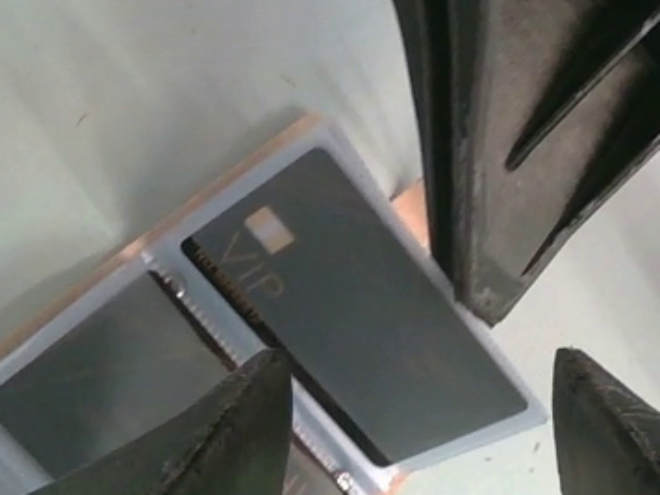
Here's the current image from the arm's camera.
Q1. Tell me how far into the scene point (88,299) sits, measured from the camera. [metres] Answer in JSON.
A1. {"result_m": 0.19}

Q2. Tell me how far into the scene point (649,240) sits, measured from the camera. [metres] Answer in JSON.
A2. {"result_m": 0.36}

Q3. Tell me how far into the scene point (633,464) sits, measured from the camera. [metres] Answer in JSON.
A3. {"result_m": 0.09}

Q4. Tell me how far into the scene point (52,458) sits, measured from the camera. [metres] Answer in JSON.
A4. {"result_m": 0.18}

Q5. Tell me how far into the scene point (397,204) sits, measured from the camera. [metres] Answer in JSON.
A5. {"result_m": 0.27}

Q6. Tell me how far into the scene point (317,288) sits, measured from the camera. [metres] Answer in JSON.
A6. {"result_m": 0.22}

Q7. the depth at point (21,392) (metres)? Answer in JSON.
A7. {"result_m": 0.18}

